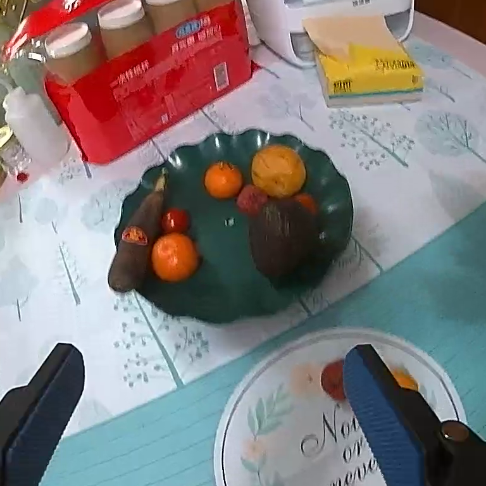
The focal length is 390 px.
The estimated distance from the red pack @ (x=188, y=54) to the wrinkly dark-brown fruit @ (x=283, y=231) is 281 mm.
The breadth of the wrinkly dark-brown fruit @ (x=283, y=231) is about 64 mm.
